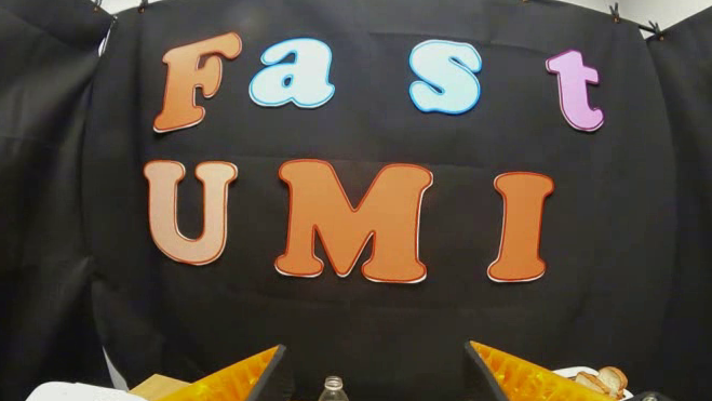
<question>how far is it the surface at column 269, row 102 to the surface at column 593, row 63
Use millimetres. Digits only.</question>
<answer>986</answer>
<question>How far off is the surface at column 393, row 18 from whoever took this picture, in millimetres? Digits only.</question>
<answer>849</answer>
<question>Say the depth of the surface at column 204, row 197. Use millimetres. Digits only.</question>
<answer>837</answer>
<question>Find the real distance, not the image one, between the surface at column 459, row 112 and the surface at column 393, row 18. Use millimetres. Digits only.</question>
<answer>368</answer>
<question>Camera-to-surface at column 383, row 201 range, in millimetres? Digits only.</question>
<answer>814</answer>
